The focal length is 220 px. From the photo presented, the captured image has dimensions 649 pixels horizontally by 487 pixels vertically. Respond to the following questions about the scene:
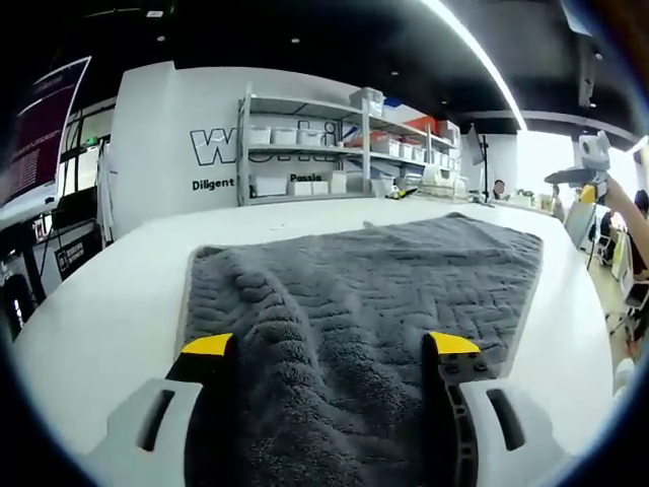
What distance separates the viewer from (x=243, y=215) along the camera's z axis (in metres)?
0.705

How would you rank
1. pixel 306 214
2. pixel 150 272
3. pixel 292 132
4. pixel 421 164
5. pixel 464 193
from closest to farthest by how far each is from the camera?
1. pixel 150 272
2. pixel 306 214
3. pixel 464 193
4. pixel 292 132
5. pixel 421 164

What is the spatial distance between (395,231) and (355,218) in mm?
210

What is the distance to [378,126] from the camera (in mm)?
3049

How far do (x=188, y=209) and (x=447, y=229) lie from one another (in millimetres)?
2628

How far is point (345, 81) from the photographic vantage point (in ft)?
9.217

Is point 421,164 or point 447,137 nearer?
point 421,164

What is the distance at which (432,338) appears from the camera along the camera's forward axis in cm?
10.3

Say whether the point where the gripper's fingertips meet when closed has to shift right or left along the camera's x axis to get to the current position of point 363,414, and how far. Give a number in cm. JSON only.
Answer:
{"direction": "right", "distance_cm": 1.9}

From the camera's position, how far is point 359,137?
309.4 cm

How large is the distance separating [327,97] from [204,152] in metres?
1.974

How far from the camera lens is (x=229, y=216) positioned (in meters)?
0.705

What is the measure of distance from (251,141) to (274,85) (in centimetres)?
114.3

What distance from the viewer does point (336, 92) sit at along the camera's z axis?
9.276 ft

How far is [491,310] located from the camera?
0.471 feet

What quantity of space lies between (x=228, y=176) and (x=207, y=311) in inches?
102.87

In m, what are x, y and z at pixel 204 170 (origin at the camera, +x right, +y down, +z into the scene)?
(-1.491, -0.858, 2.155)

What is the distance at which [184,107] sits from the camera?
1.753 metres

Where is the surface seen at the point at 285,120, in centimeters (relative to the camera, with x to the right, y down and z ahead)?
(-58.8, -165.4, 252.4)

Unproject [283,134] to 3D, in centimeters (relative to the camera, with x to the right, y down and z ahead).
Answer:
(-51.6, -122.6, 217.7)

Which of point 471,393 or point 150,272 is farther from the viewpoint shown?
point 150,272

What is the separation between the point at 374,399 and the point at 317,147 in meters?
2.466

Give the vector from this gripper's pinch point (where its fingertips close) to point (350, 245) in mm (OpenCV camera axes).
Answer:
(33, -47, 183)

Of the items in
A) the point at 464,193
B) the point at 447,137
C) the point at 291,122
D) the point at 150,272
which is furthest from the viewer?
the point at 447,137

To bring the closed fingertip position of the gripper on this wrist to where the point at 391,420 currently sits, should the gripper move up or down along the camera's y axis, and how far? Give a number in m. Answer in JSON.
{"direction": "down", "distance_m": 0.032}

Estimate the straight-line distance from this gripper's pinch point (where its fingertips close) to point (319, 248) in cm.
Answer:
17.3

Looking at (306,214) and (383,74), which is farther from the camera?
(383,74)
